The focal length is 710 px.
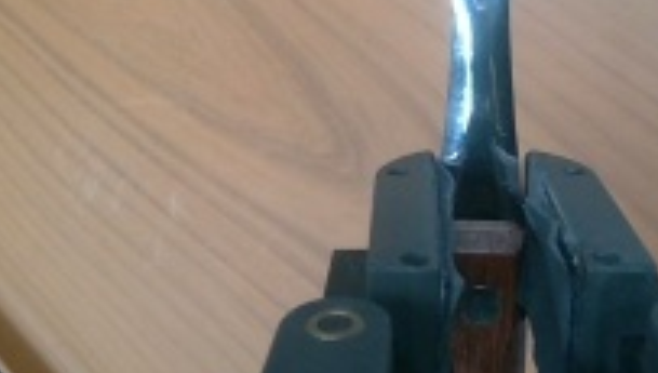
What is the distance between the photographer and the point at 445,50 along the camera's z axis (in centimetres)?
20.6

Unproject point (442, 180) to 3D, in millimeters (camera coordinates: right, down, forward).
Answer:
(16, -1, 99)

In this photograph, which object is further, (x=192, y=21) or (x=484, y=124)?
(x=192, y=21)

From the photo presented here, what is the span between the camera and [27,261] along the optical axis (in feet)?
0.827

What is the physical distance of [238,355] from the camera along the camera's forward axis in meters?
0.221

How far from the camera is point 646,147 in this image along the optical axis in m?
0.183

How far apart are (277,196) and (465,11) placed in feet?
0.445

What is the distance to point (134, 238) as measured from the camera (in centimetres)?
23.8

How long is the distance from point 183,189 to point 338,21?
0.241 ft

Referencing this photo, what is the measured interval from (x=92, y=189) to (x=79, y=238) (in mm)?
17

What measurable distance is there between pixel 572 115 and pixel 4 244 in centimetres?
19.4

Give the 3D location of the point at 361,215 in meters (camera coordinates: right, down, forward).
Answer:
(0.010, 0.009, 0.211)

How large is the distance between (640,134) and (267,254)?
115 millimetres

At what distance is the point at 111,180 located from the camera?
244 millimetres

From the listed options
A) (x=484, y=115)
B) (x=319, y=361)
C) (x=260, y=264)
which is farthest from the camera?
(x=260, y=264)

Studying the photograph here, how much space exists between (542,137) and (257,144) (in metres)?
0.088

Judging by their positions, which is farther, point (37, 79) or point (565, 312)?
point (37, 79)

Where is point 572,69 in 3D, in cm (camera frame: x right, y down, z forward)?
(6.9, -3.3, 19.2)

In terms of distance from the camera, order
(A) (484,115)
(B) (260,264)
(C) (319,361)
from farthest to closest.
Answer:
(B) (260,264) → (A) (484,115) → (C) (319,361)

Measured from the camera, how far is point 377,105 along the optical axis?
0.212 meters

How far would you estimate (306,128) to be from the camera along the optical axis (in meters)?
0.220

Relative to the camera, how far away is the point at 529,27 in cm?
19.7
